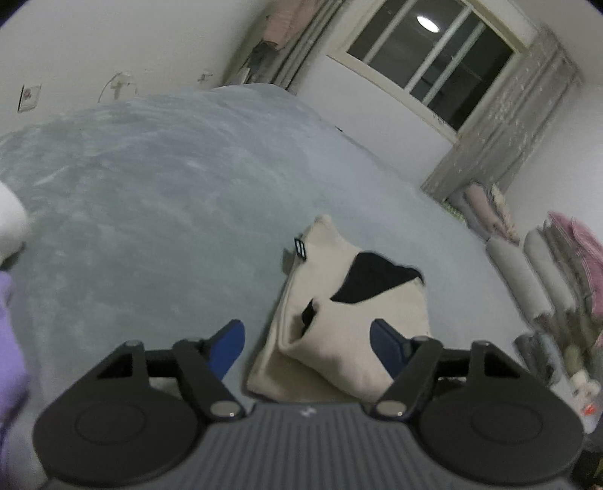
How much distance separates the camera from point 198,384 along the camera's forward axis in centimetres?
7.0

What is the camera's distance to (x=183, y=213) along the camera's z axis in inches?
10.08

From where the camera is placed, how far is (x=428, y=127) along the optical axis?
2112 millimetres

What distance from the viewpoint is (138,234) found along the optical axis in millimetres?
203

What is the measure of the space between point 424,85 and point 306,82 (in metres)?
1.08

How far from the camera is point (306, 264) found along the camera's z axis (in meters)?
0.28

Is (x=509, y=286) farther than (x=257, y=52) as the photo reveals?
No

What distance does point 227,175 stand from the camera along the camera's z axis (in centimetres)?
35.7

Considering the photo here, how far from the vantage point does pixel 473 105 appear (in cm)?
204.7

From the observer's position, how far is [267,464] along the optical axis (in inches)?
1.79

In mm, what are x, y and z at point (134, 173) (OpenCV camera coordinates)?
(-186, -91, 244)

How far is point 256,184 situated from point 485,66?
2.85 meters

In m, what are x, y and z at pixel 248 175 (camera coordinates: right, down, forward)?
(-0.090, -0.125, 0.393)

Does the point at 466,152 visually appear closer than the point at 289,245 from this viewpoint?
No

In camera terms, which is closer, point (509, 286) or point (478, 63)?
point (509, 286)

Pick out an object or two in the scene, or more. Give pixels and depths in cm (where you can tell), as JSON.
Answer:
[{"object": "grey bedspread", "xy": [151, 196], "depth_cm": 24.1}, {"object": "cream garment", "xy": [351, 317]}]

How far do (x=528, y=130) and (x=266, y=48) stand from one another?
2.44 m

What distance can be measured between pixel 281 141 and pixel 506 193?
8.476ft
